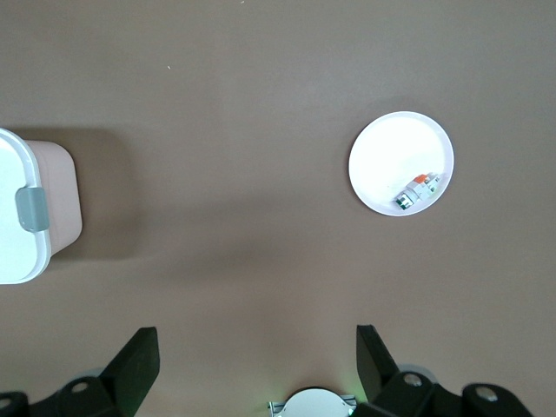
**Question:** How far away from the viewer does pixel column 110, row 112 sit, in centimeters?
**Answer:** Around 60.6 centimetres

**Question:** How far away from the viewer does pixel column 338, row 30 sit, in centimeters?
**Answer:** Around 56.7 centimetres

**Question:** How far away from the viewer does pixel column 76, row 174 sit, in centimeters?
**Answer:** Around 63.1 centimetres

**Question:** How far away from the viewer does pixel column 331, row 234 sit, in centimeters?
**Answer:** Around 64.1 centimetres

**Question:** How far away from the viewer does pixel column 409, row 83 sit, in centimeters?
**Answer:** Around 58.1 centimetres

